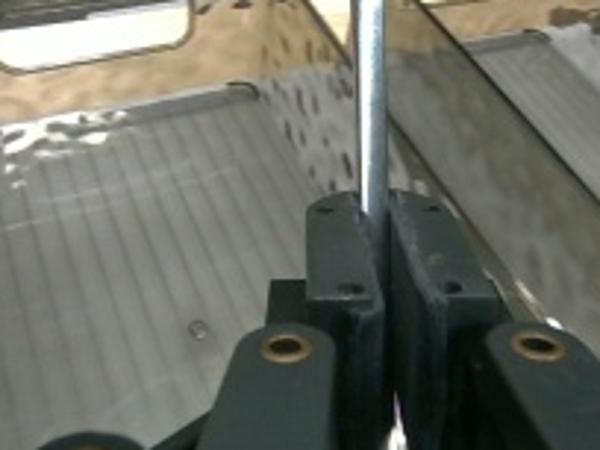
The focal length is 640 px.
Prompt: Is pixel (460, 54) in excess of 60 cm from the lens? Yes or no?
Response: No

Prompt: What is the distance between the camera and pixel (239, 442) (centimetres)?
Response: 5.9 cm

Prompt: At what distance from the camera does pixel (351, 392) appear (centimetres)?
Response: 8.1 cm

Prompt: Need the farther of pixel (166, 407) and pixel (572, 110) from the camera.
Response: Pixel (572, 110)

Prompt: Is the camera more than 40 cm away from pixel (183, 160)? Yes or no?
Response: No

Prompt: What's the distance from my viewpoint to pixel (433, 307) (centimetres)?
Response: 7.7 cm

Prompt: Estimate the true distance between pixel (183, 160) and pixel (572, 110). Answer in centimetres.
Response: 22.1 cm

